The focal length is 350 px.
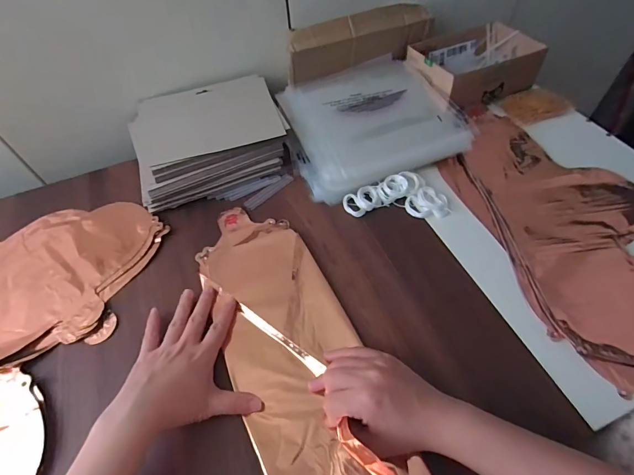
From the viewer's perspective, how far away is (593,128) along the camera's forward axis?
1.787ft

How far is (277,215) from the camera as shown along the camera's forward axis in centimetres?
48.3

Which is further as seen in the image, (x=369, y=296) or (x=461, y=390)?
(x=369, y=296)

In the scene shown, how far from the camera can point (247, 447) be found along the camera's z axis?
325mm

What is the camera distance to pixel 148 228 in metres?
0.48

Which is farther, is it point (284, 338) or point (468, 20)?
point (468, 20)

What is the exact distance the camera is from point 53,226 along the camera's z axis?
49.7cm

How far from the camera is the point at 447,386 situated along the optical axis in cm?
34.9

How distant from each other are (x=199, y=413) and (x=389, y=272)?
249 mm

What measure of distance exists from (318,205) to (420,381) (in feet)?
0.85

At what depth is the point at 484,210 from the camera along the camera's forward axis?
46.7 centimetres

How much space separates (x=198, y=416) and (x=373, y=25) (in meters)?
0.58

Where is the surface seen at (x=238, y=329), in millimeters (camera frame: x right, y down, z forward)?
(-87, 102, 392)

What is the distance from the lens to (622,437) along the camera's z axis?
1.073ft

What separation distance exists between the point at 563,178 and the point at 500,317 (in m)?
0.25

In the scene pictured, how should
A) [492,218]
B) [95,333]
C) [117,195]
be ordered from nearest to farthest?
[95,333] < [492,218] < [117,195]

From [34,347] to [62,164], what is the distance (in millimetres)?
333

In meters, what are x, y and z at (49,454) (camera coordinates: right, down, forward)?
(-0.245, 0.199, 0.324)

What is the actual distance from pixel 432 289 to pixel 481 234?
0.347 ft

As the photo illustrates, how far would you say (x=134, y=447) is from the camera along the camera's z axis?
282 millimetres

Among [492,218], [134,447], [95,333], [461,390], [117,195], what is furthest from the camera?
[117,195]

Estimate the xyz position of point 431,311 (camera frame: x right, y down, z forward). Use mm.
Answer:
(126, 81, 389)

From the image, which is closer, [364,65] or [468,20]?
[364,65]
